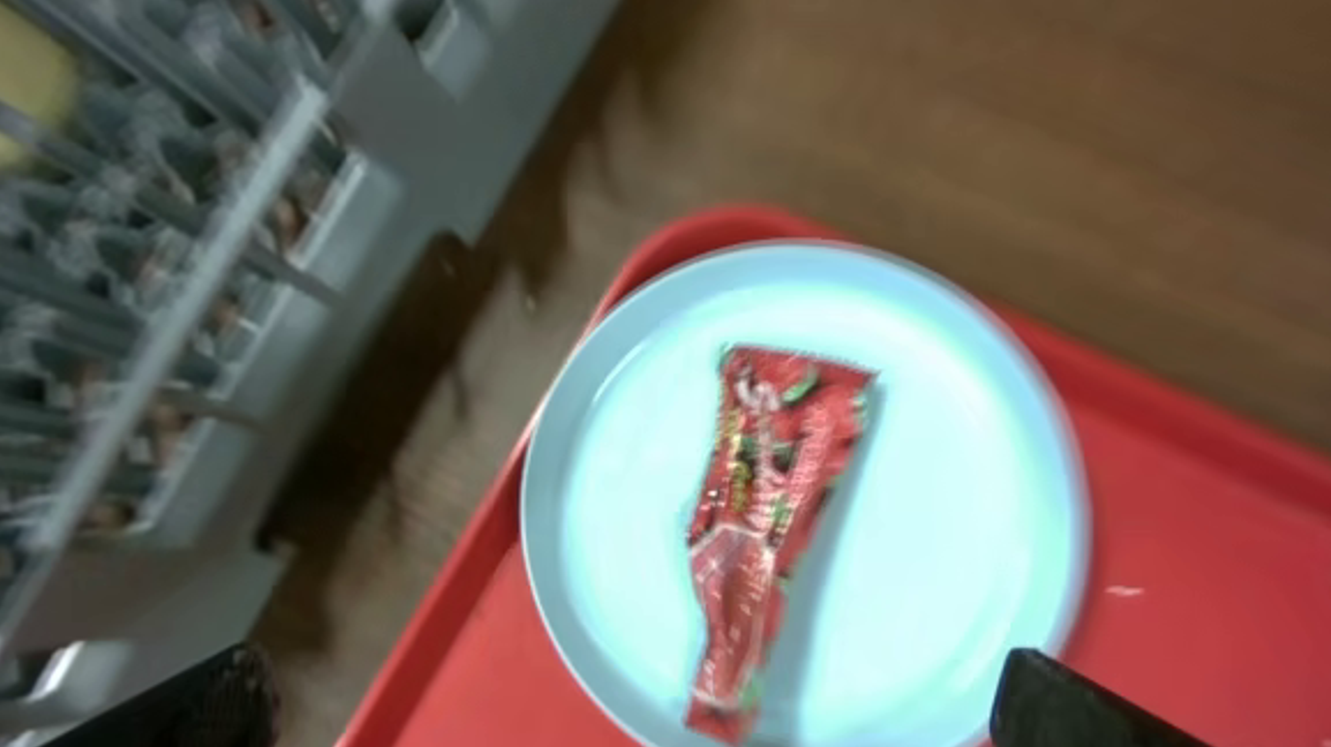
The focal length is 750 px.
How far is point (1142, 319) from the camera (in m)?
0.27
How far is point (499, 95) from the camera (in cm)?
29.4
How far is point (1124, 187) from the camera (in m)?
0.28
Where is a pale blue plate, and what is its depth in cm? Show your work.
Location: (946, 561)
Edges: (624, 730), (981, 306)
Apparent size = √((981 - 624)² + (730 - 306)²) = 554 px
Actual size ≈ 18.9 cm
Depth = focal length · actual size / apparent size = 750 · 18.9 / 554 = 25.6 cm
